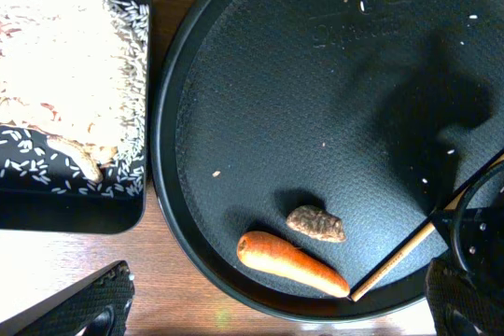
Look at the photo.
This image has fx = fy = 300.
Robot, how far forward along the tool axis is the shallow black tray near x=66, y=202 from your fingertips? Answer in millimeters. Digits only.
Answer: 131
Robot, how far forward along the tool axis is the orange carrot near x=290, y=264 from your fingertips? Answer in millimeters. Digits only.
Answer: 142
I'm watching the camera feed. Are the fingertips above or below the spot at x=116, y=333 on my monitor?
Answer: above
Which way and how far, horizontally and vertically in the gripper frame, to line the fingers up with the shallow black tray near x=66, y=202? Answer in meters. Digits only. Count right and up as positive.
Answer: (-0.170, -0.056)
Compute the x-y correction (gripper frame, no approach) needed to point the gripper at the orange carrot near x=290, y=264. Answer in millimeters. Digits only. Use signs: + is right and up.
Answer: (9, -131)
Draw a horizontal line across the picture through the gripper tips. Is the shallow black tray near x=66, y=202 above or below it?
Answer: above
